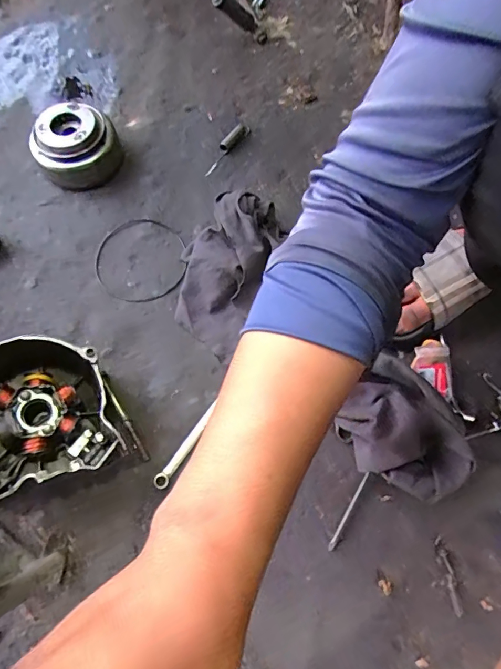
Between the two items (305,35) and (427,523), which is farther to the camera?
(305,35)

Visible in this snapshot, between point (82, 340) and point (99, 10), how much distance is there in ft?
1.860

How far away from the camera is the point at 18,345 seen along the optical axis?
392 millimetres

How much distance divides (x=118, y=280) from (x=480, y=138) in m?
0.412

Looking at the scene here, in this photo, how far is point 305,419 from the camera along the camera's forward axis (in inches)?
8.28

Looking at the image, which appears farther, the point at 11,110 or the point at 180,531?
the point at 11,110

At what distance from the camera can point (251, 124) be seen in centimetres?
59.5

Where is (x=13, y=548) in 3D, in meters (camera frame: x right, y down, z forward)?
(-0.222, 0.200, 0.385)

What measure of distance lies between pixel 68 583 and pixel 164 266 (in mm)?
354

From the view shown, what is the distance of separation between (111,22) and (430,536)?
0.845 m

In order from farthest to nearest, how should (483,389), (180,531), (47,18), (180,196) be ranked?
(47,18), (180,196), (483,389), (180,531)

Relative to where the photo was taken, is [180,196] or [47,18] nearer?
[180,196]

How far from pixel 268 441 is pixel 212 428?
0.104 ft

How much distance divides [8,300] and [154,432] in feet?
0.800

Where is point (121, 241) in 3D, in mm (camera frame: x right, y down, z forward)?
(-164, -118, 522)

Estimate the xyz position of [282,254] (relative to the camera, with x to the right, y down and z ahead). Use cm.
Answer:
(2.0, -4.9, 25.3)

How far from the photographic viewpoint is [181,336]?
1.600ft

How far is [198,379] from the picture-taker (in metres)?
0.471

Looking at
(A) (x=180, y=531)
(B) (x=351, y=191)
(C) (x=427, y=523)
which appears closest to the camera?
(A) (x=180, y=531)

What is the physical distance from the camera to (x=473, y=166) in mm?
227

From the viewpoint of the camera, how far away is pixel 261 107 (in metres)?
0.609

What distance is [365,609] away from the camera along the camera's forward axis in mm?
408

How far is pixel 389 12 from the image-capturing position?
632 mm
